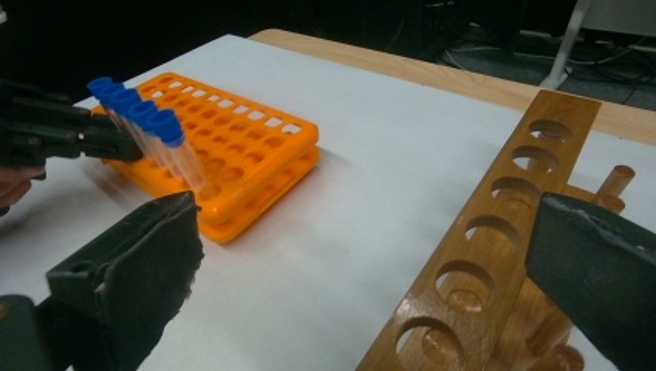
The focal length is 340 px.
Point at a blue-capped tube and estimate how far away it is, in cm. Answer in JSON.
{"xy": [163, 119], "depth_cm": 20.0}
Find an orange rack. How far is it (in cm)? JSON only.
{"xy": [254, 142], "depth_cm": 28.0}
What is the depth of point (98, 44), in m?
0.930
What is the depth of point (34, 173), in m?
0.247
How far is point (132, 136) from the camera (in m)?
0.252
